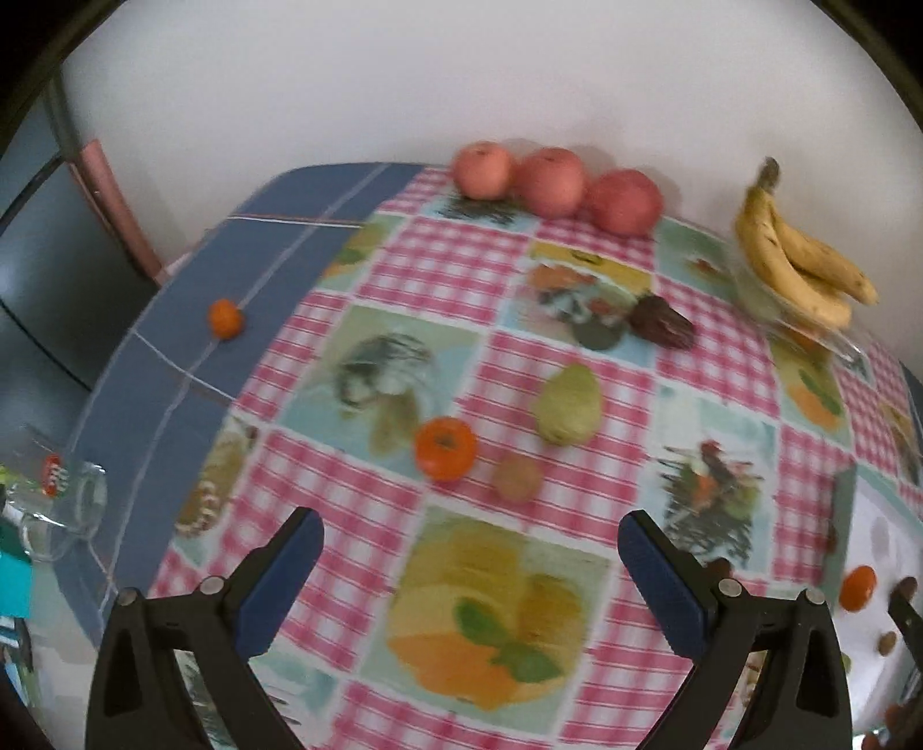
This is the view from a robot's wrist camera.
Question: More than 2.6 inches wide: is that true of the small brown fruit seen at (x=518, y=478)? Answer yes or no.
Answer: No

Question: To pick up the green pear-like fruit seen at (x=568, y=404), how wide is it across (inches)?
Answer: 1.7

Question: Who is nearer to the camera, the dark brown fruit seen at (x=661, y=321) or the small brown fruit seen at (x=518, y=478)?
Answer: small brown fruit

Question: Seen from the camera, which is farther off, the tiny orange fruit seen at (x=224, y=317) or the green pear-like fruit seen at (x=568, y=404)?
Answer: tiny orange fruit

